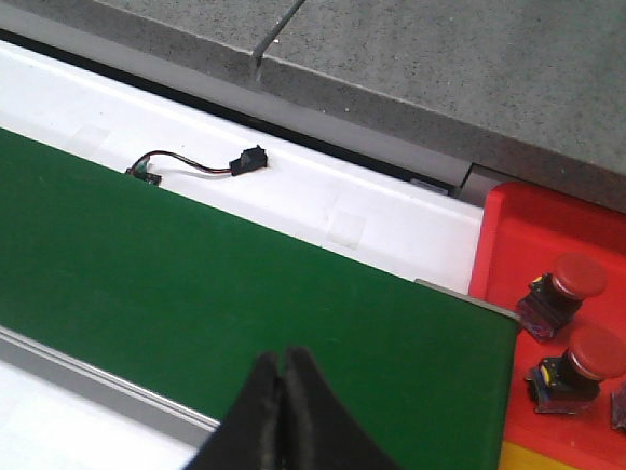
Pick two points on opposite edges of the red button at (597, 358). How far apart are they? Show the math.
Real size ≈ 3.6 cm
Edges: (597, 326), (597, 378)
Size in pixels = 378 - 326 = 52 px
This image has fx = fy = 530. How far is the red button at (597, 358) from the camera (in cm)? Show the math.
Distance = focal length * real size / size in pixels = 530 * 3.6 / 52 = 36.7 cm
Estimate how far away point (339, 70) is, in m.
0.49
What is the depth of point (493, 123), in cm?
46.6
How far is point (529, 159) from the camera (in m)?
0.47
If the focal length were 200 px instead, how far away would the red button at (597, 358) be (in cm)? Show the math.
Distance = focal length * real size / size in pixels = 200 * 3.6 / 52 = 13.8 cm
